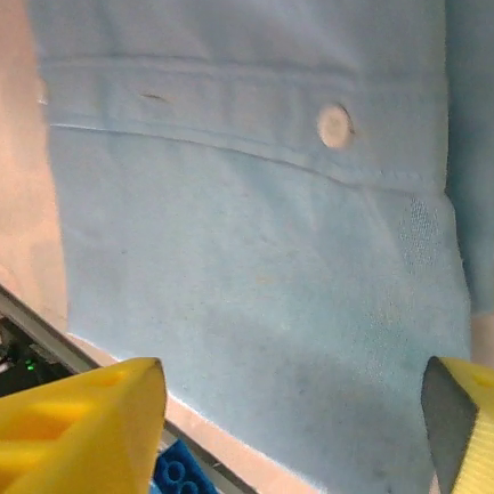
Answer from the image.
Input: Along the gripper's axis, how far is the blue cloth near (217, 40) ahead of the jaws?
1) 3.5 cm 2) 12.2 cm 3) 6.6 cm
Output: 2
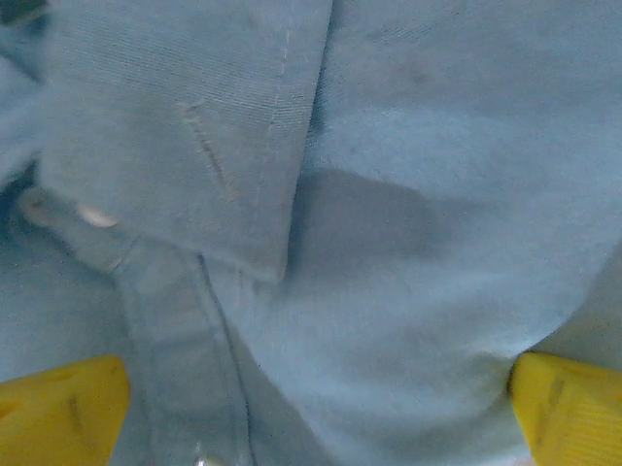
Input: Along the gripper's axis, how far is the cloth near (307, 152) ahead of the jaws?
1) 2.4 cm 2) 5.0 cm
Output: 1
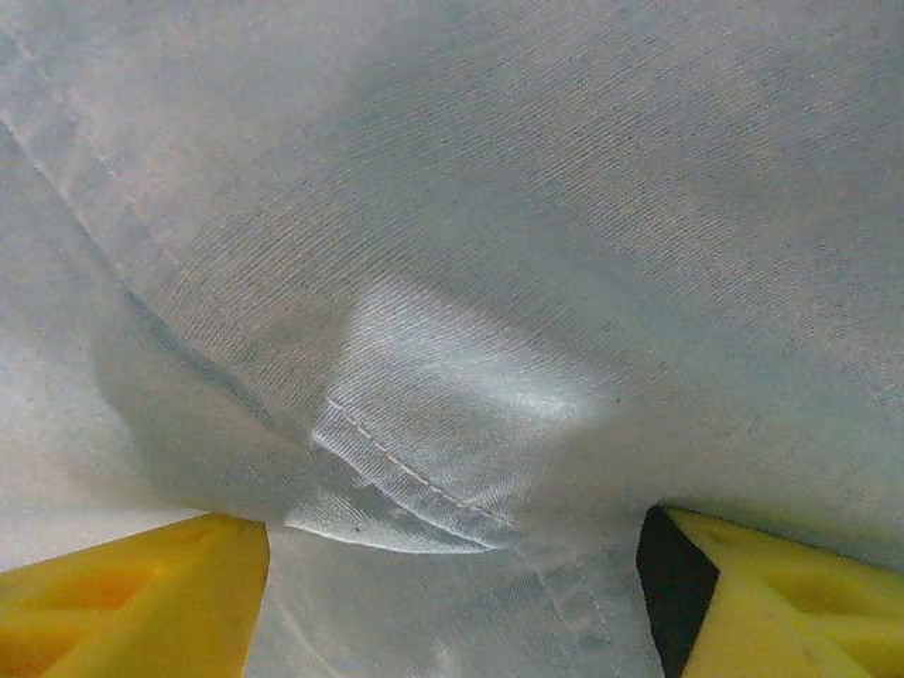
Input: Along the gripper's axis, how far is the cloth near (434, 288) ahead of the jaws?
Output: 0.8 cm
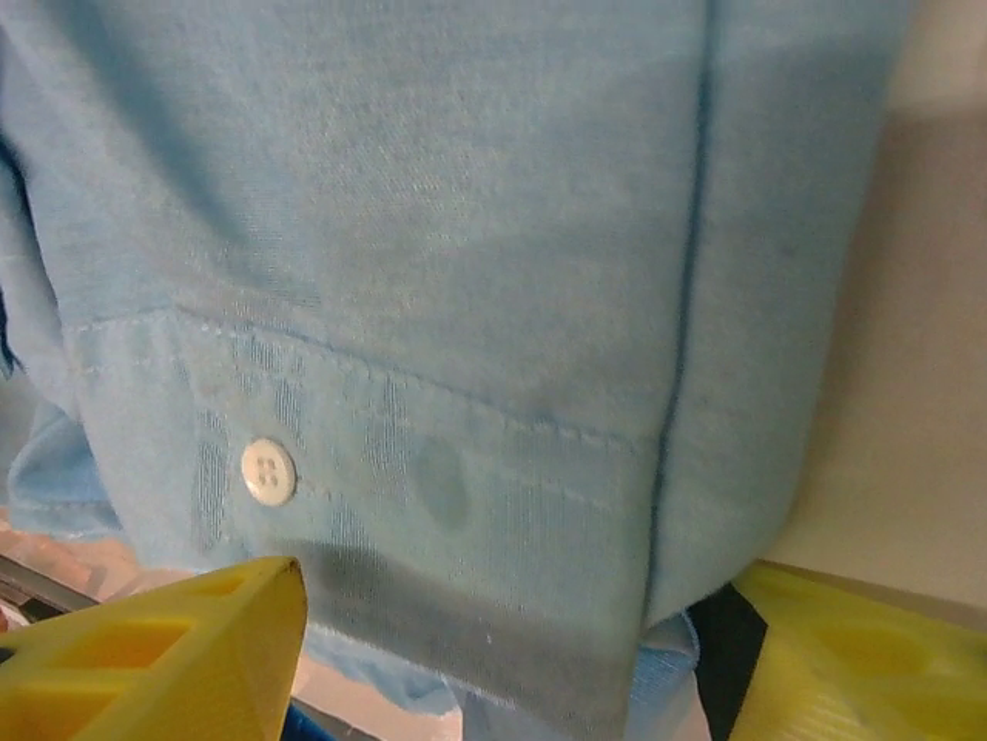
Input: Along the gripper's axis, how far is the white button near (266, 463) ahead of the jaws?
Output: 1.1 cm
